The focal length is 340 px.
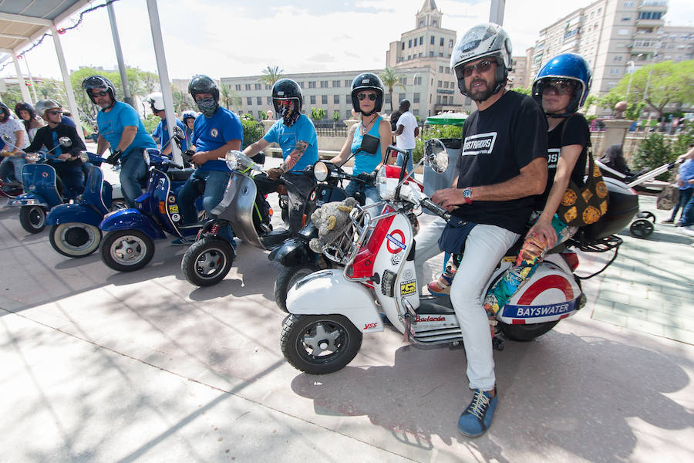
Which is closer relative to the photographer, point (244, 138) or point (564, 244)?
point (564, 244)

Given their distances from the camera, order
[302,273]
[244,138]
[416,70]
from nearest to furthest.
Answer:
[302,273], [244,138], [416,70]

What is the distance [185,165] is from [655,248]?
7.40 m

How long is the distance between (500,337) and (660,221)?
518 cm

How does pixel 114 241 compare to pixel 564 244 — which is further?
pixel 114 241

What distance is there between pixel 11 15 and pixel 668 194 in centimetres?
1444

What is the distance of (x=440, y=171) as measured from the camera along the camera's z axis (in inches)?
74.8

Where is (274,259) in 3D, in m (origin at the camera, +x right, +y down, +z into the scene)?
(-0.61, 0.24, 2.86)

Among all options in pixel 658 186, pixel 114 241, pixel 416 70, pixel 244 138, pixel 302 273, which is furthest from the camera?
pixel 416 70

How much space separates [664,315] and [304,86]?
65255mm

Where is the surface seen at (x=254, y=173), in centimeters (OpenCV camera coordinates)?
(-103, -65, 377)

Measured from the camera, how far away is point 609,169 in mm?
4723

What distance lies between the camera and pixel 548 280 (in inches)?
87.0

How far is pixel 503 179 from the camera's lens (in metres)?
1.91

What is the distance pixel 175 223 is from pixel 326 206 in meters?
2.68

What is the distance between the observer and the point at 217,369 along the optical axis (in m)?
2.38

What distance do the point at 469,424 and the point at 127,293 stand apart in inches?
131

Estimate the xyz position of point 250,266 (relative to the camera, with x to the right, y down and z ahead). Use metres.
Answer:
(-1.20, 0.43, 4.19)

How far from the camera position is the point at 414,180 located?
2.29 meters

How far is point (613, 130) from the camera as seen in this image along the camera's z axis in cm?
768

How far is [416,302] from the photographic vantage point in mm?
2258

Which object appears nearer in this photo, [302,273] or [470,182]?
[470,182]

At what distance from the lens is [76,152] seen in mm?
5488
